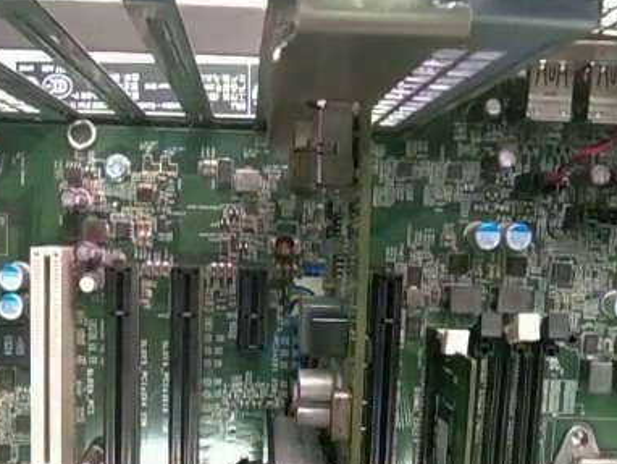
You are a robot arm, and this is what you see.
Of the motherboard seen at column 214, row 217 and point column 194, row 0, the lower depth value goes to point column 194, row 0.
From the lens, point column 117, row 73 is about 13.7 centimeters away.
Point column 76, row 164 appears at a camera distance of 19.4 centimeters.
Point column 491, row 109 lies at roughly 19.2 centimeters from the camera.
A string stretched from point column 428, row 437 to point column 491, row 109 would measure 10.2 centimeters.
In this image, the depth of point column 428, row 437 is roughly 20.1 centimeters.
Between point column 507, row 283 and point column 265, row 0, the one that comes first in depth is point column 265, row 0.
